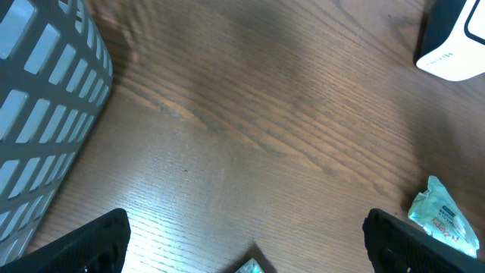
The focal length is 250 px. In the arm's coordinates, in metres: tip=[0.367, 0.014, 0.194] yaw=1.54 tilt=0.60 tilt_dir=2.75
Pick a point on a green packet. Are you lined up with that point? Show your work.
Green packet: at (435, 213)
Spot straight below the gripper: (202, 180)
Gap right in the image ≈ 0.307 m
Gap up in the image ≈ -0.044 m
Image right, in the arm's axes = (cos(yaw), sin(yaw)) = (cos(1.54), sin(1.54)) = (0.031, 1.000)
Image up, in the arm's axes = (-sin(yaw), cos(yaw)) = (-1.000, 0.031)
Move = gap right · image right + gap up · image up = 0.307 · (0.031, 1.000) + (-0.044) · (-1.000, 0.031) = (0.054, 0.306) m
Goal = tip + move = (0.367, 0.014) + (0.054, 0.306) = (0.421, 0.320) m
Length of the move = √(0.054² + 0.306²) = 0.311 m
Lined up (within 0.02 m)? 0.311 ≥ 0.02, so no
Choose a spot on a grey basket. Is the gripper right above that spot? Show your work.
Grey basket: at (56, 67)
Spot straight below the gripper: (202, 180)
Gap right in the image ≈ -0.092 m
Gap up in the image ≈ 0.073 m
Image right, in the arm's axes = (cos(yaw), sin(yaw)) = (cos(1.54), sin(1.54)) = (0.031, 1.000)
Image up, in the arm's axes = (-sin(yaw), cos(yaw)) = (-1.000, 0.031)
Move = gap right · image right + gap up · image up = -0.092 · (0.031, 1.000) + 0.073 · (-1.000, 0.031) = (-0.076, -0.090) m
Goal = tip + move = (0.367, 0.014) + (-0.076, -0.090) = (0.291, -0.076) m
Length of the move = √((-0.076)² + (-0.090)²) = 0.118 m
Lined up (within 0.02 m)? 0.118 ≥ 0.02, so no
